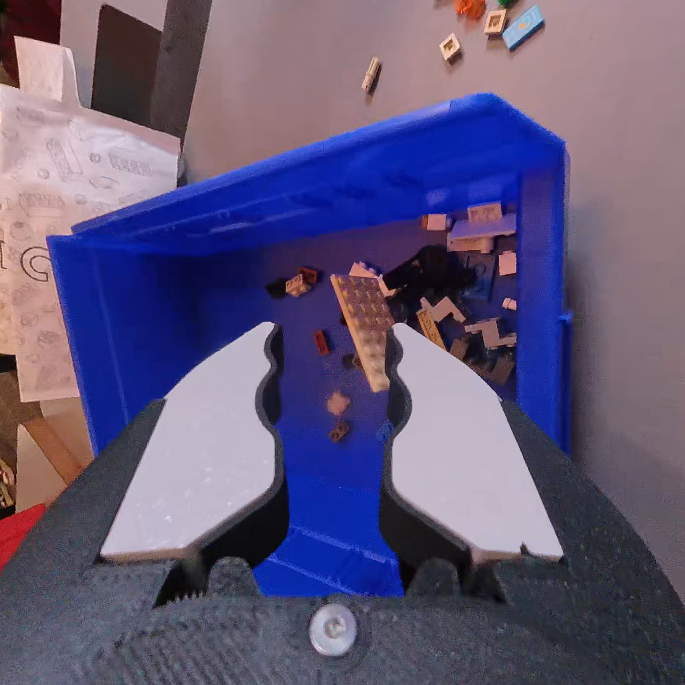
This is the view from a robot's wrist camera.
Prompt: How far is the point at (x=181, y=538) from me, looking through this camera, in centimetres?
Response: 6.2

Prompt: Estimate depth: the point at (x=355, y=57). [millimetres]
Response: 234

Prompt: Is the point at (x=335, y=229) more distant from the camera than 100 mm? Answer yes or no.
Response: yes

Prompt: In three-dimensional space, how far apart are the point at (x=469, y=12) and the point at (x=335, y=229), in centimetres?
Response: 12.1

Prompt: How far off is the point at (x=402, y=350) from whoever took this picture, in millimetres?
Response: 113

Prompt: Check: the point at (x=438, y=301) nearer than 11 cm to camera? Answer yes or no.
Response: no

